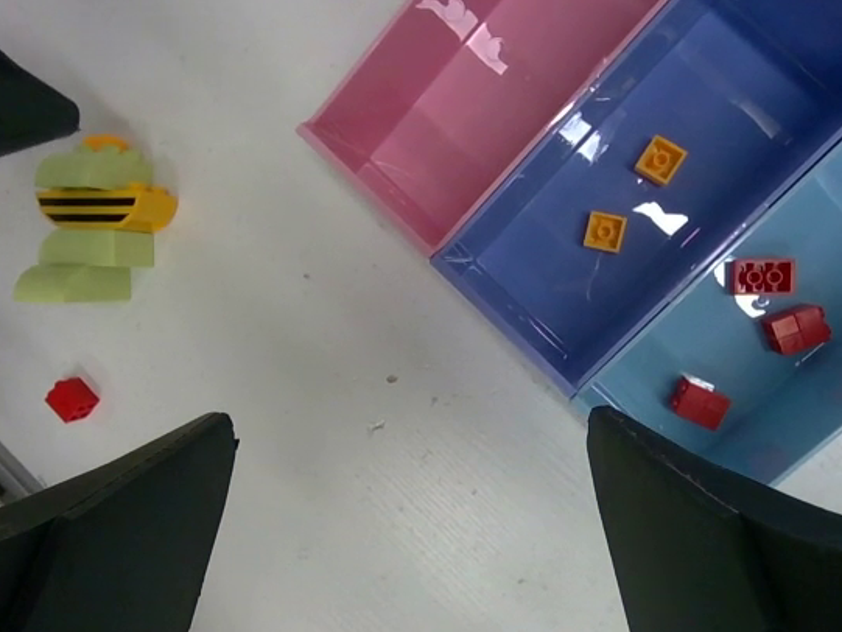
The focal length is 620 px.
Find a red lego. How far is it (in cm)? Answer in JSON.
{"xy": [73, 400], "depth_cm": 34.8}
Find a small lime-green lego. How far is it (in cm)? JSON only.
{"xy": [66, 246], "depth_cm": 31.5}
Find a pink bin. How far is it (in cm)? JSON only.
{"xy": [492, 47], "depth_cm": 28.8}
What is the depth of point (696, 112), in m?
0.272
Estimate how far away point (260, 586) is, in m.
0.352
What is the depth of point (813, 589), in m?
0.061
